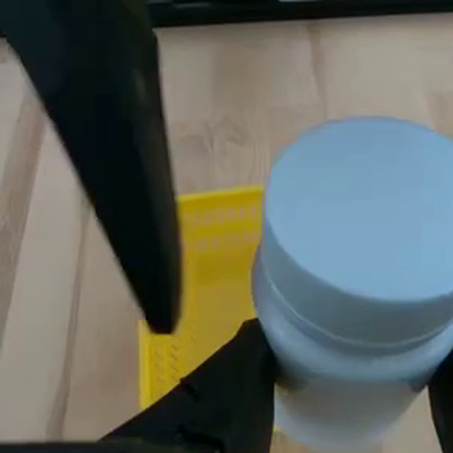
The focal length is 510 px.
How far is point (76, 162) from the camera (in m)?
0.07
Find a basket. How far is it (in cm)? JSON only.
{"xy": [218, 213], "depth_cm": 32.8}
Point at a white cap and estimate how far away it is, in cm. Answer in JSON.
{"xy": [384, 228], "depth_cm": 7.0}
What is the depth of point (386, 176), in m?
0.07
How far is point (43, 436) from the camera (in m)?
0.30
